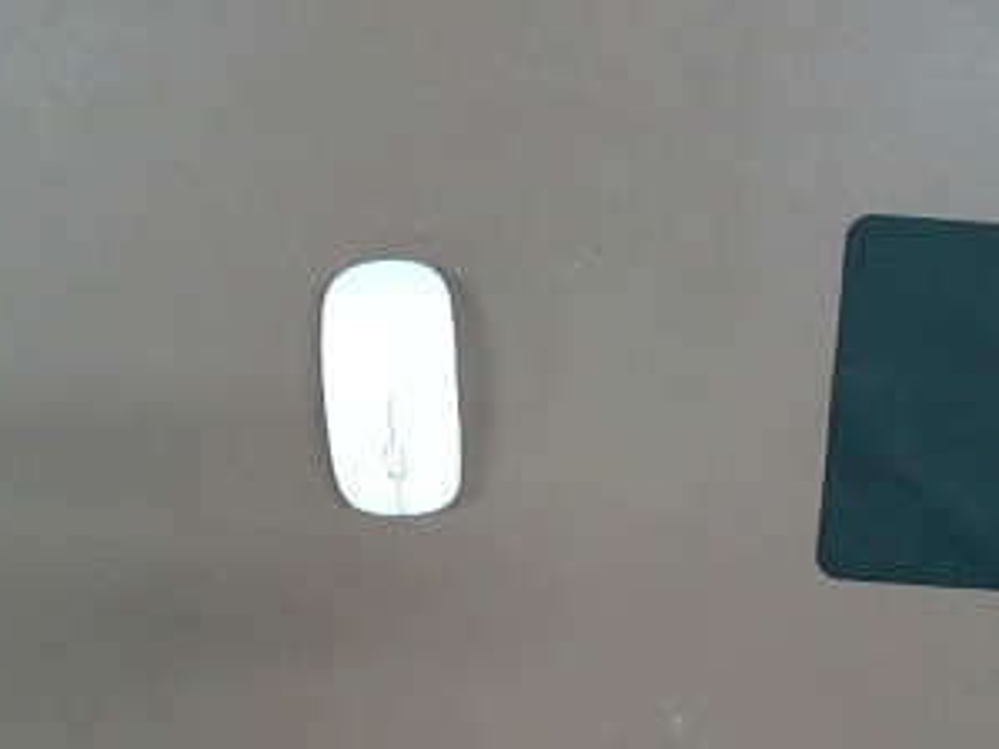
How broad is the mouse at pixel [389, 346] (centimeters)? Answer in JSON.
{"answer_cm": 6}
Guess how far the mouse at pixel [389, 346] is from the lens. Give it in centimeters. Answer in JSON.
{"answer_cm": 56}
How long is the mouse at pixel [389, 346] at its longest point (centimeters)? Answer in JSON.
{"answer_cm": 11}
